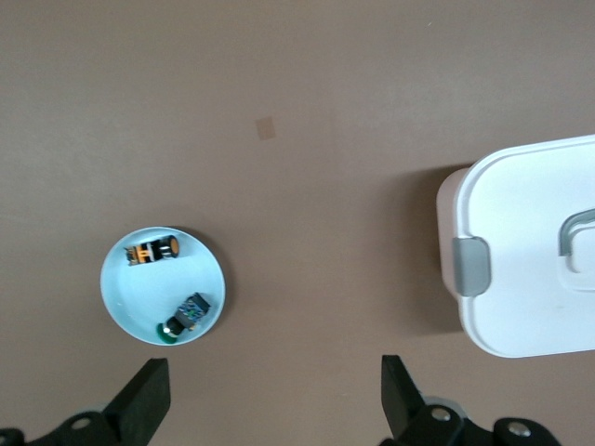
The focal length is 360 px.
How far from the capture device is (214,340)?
1.862 feet

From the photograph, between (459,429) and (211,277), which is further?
(211,277)

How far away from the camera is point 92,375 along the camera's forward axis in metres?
0.583

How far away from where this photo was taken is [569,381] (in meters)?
0.569

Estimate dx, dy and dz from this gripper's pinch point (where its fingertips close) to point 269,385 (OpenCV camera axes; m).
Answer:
(-0.040, 0.193, 0.415)

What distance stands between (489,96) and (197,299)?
508mm

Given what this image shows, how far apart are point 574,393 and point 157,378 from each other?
689 mm

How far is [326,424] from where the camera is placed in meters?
0.589

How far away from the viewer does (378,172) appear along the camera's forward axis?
517mm

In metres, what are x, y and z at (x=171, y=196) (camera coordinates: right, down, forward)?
(-0.189, -0.045, 0.529)

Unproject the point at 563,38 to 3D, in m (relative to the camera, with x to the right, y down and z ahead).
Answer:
(0.354, -0.254, 0.481)

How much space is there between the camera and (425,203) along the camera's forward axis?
0.523 metres

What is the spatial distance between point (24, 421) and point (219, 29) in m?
0.699

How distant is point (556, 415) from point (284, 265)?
0.506 meters

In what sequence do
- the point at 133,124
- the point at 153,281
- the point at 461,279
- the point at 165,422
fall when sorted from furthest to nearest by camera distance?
the point at 165,422 → the point at 153,281 → the point at 133,124 → the point at 461,279

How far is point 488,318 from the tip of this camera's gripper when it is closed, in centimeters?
31.8

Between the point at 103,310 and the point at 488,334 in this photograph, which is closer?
the point at 488,334

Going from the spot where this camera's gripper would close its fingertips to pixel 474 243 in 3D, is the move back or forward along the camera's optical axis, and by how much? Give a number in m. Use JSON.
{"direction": "forward", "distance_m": 0.214}

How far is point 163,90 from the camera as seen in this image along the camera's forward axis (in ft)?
1.649

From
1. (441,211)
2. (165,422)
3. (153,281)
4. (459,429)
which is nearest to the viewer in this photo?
(459,429)

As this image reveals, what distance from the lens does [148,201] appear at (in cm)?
53.1

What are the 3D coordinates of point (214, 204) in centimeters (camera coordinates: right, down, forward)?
(-12.6, -3.3, 53.0)

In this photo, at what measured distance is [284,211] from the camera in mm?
529

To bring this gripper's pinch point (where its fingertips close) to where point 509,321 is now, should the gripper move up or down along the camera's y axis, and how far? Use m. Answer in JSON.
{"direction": "down", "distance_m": 0.041}

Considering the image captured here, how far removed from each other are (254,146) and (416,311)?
0.348 m

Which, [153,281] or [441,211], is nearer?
[441,211]

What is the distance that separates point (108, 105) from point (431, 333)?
587mm
